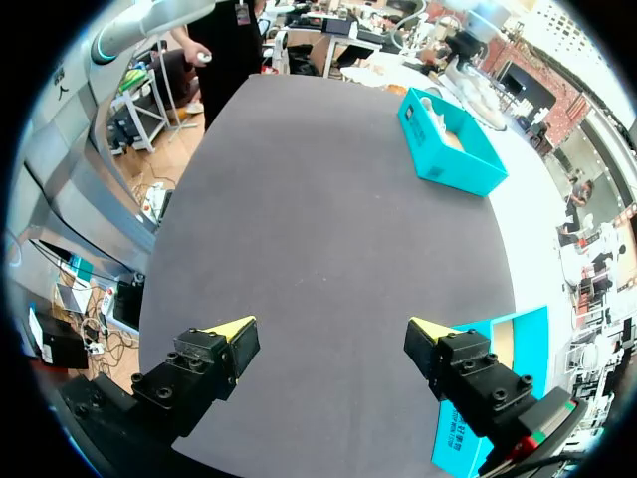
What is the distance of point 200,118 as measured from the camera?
1.542 m

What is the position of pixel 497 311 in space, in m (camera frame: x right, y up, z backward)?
(0.455, -0.184, -0.429)

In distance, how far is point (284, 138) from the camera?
518 millimetres

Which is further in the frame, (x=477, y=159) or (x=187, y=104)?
(x=187, y=104)

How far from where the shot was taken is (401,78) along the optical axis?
263.4 cm

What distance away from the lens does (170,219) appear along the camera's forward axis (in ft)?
1.212

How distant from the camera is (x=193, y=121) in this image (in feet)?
4.949

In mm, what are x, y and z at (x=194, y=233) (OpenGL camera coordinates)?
(-292, 24, -371)

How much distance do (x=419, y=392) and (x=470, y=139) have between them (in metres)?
0.875

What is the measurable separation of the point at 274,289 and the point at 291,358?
0.128m

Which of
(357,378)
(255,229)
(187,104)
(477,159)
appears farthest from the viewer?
(187,104)

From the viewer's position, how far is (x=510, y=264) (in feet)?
1.676

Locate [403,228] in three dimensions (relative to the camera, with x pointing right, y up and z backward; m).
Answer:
(0.163, 0.038, -0.466)

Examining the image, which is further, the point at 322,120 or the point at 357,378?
the point at 322,120

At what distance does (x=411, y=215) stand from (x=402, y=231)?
58 millimetres

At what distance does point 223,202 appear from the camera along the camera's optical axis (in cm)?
41.1

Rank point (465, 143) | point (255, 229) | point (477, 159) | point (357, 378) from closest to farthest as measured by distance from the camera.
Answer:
point (357, 378) < point (255, 229) < point (477, 159) < point (465, 143)

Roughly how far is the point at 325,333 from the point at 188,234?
34.4 cm

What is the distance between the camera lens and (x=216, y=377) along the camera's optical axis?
2.34 inches

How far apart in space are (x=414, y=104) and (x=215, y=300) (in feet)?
2.568

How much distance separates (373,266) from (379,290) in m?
0.050

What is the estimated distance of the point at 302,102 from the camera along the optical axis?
0.612m

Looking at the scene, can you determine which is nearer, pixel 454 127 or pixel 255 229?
pixel 255 229
